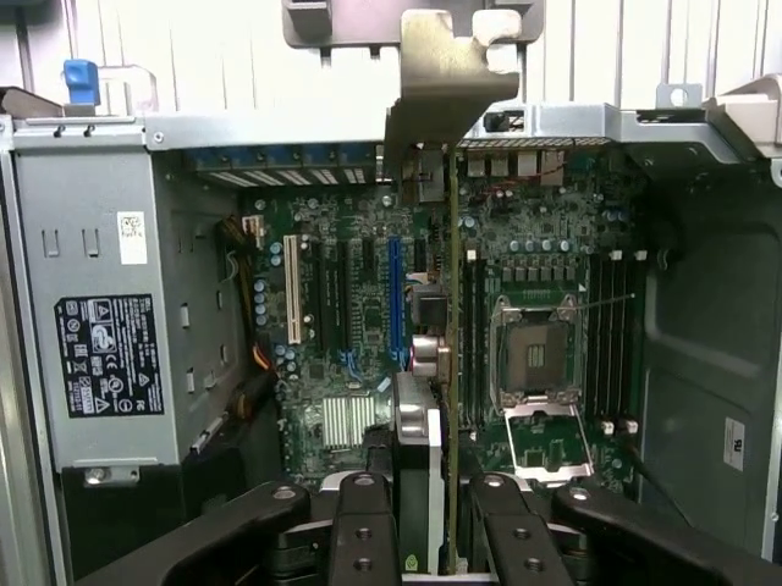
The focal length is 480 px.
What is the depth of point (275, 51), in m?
0.388
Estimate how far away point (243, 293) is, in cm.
37.8
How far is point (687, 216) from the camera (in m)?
0.344
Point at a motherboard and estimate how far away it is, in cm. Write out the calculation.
Pixel: (348, 256)
Edge pixels: (254, 320), (640, 320)
Size in pixels = 640 - 254 = 386 px
Real size: about 31.9 cm
Distance from the camera = focal length * real size / size in pixels = 480 * 31.9 / 386 = 39.7 cm
